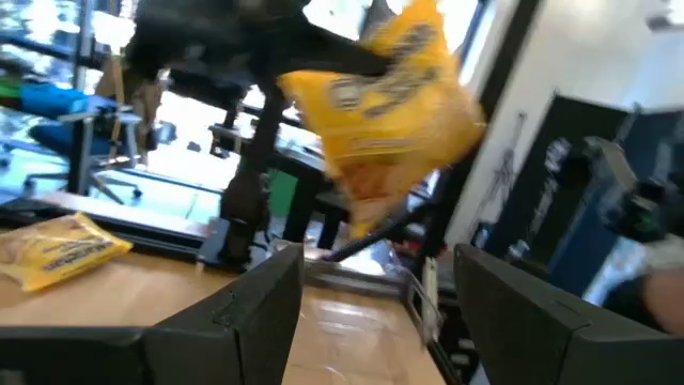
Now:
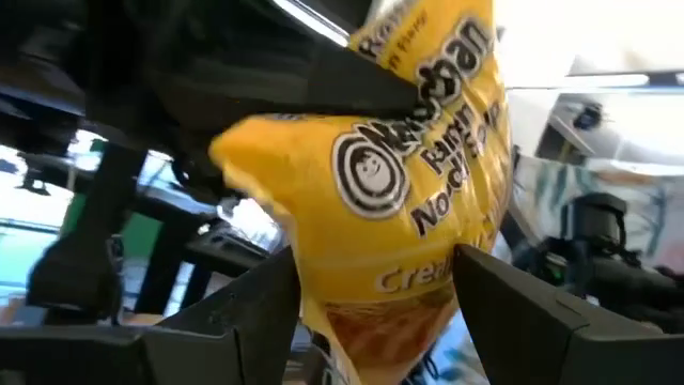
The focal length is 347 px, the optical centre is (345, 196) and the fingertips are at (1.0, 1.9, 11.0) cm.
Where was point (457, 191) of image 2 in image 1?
[398, 105]
